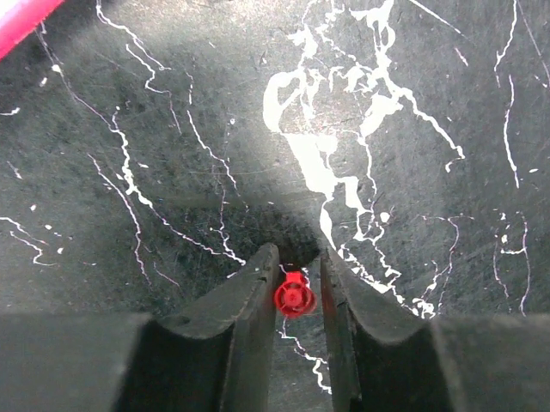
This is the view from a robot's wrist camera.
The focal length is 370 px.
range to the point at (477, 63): 6 inches
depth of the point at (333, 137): 5 inches
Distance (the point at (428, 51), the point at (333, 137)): 2 inches
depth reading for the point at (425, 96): 6 inches
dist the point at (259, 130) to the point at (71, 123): 2 inches
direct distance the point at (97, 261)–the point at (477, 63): 6 inches
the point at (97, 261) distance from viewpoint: 5 inches
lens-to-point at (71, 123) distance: 5 inches
